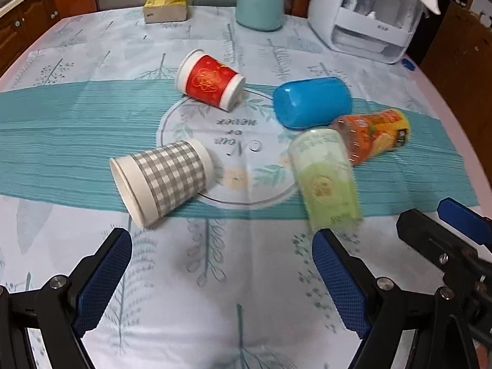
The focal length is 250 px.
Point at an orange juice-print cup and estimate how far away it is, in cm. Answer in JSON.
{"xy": [373, 135], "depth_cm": 26.0}
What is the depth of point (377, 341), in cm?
4.3
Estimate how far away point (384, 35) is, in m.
0.414
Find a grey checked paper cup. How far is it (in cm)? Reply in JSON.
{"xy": [162, 181], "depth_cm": 20.5}
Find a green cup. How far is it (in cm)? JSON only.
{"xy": [324, 180], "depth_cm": 22.1}
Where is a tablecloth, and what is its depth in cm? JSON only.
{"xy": [220, 314], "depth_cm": 19.5}
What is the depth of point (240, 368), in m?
0.164
